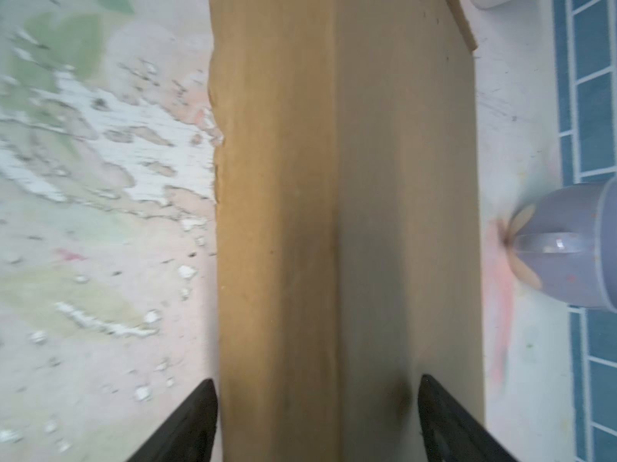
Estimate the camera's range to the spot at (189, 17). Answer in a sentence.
The spot at (189, 17) is at a depth of 14.7 cm.
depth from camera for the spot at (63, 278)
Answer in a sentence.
The spot at (63, 278) has a depth from the camera of 11.7 cm.
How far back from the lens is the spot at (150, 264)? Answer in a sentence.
The z-distance from the camera to the spot at (150, 264) is 13.2 cm.
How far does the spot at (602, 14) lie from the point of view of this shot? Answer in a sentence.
The camera is separated from the spot at (602, 14) by 35.7 cm.
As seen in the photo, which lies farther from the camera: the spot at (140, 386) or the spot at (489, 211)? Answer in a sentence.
Between the spot at (140, 386) and the spot at (489, 211), the object deeper in the scene is the spot at (489, 211).
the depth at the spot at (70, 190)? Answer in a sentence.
From the lens, the spot at (70, 190) is about 12.0 cm away.
